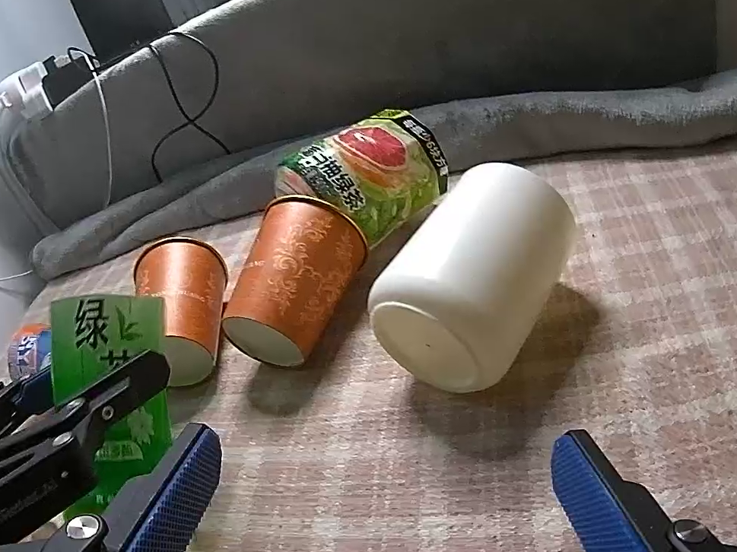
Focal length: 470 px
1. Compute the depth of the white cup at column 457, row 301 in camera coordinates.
172 millimetres
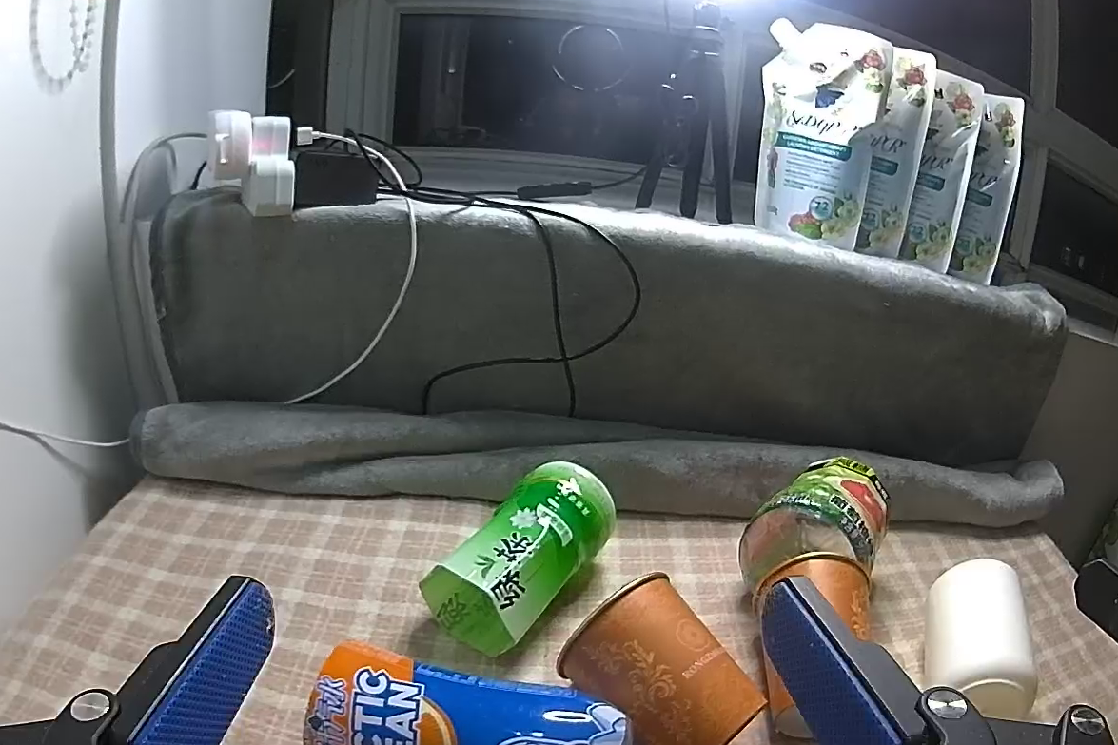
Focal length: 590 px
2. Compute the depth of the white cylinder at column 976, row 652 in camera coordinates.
210 millimetres
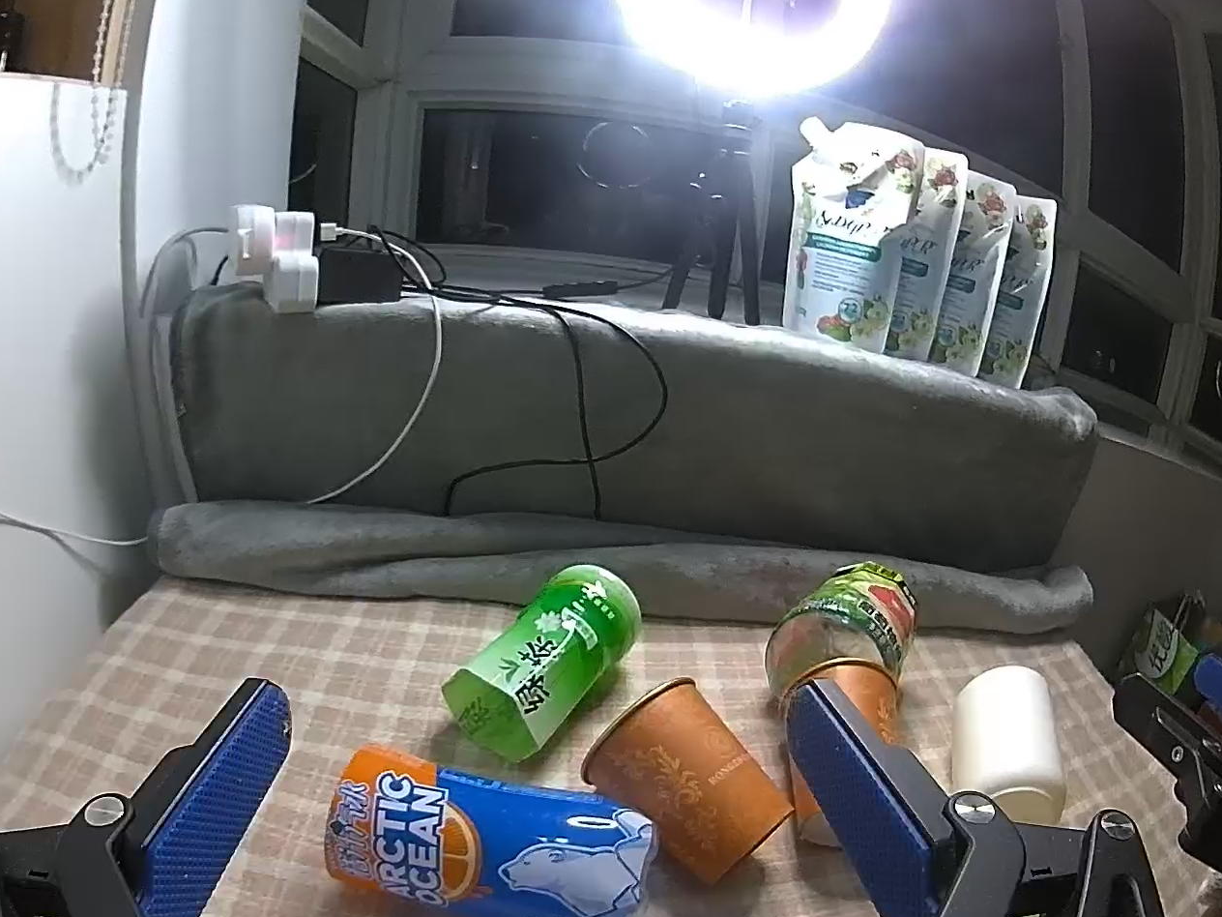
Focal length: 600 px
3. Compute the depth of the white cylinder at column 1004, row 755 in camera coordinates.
213 millimetres
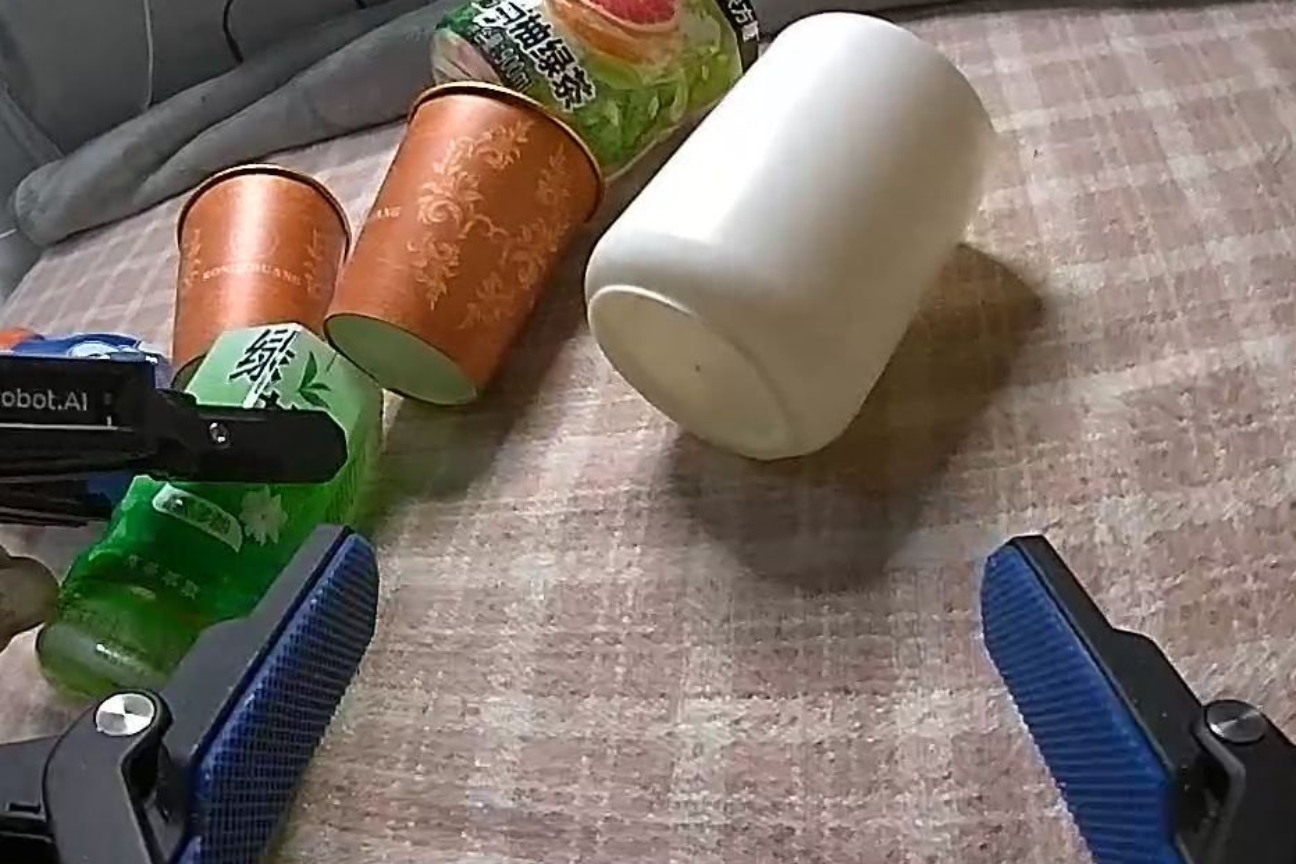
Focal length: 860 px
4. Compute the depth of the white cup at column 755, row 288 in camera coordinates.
161 millimetres
